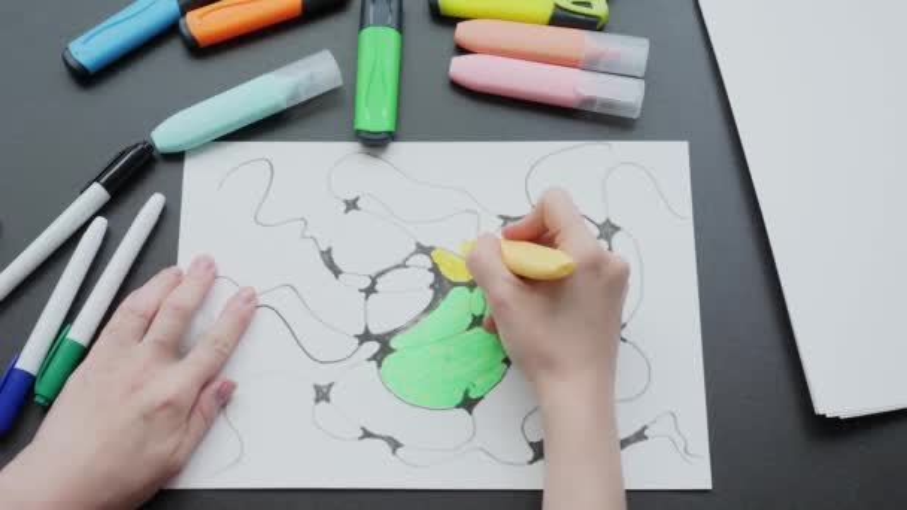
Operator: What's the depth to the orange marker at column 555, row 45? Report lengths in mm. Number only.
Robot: 708
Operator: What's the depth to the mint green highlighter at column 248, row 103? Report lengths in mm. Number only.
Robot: 696
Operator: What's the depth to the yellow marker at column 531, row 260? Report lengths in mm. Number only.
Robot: 612
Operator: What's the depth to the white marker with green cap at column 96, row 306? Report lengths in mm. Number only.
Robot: 671
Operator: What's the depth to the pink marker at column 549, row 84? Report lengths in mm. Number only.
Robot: 704
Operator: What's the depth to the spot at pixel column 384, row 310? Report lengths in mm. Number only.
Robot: 680
